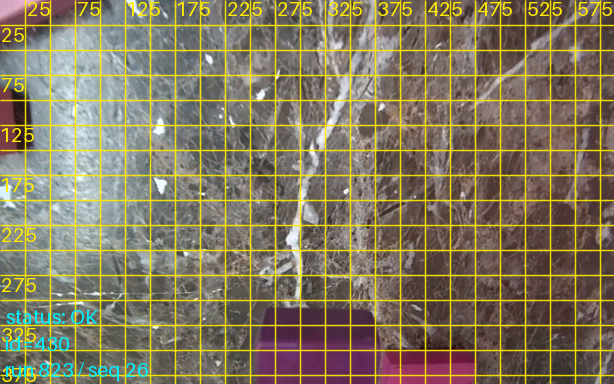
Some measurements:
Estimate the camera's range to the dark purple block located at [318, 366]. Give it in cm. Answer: 7.4 centimeters
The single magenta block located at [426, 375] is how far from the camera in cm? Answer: 19.8 centimeters
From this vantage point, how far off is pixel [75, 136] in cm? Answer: 16.9 centimeters
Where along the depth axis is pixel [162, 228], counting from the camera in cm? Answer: 18.1 centimeters
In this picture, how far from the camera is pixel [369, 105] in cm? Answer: 17.9 centimeters
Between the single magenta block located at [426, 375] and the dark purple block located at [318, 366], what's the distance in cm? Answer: 16.3 centimeters
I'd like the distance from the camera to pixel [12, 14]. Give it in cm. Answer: 14.4 centimeters
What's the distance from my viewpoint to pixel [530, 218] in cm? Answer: 20.0 centimeters
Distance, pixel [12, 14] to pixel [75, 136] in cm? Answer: 5.0 centimeters
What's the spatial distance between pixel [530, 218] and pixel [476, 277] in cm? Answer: 4.8 centimeters
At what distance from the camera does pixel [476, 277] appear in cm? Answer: 20.5 centimeters
